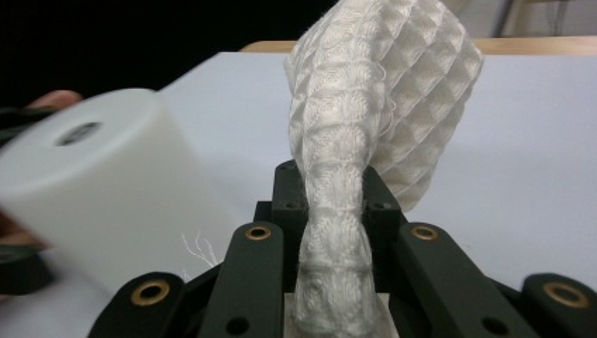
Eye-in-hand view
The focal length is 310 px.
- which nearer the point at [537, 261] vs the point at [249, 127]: point at [537, 261]
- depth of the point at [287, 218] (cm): 7.8
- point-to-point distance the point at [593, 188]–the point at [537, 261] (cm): 6.9
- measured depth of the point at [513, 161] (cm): 21.9
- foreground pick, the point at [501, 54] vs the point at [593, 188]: point at [593, 188]
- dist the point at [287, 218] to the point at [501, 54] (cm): 39.9
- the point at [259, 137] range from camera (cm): 33.0
